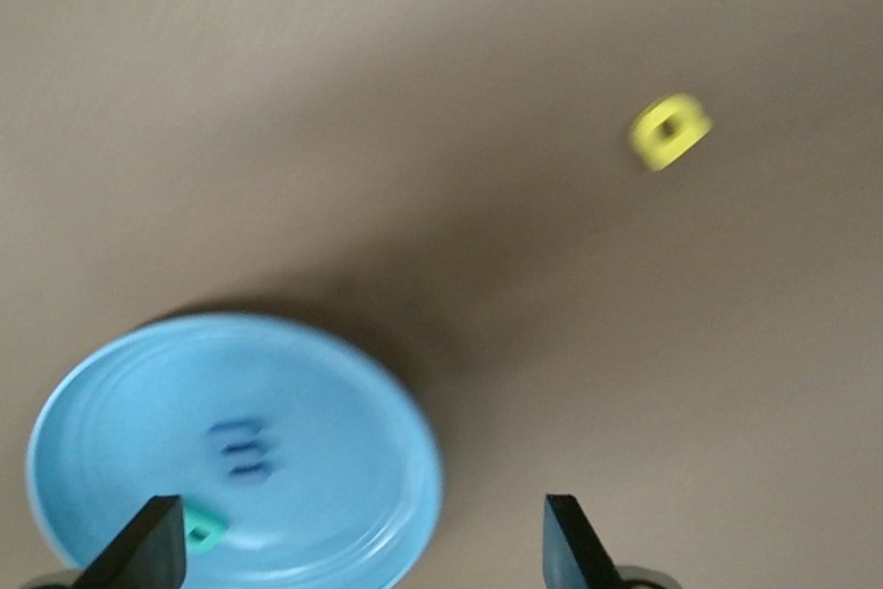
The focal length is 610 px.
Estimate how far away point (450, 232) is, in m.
0.275
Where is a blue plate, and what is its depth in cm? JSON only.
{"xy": [296, 452], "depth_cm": 30.8}
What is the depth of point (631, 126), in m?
0.261
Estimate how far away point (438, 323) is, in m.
0.292
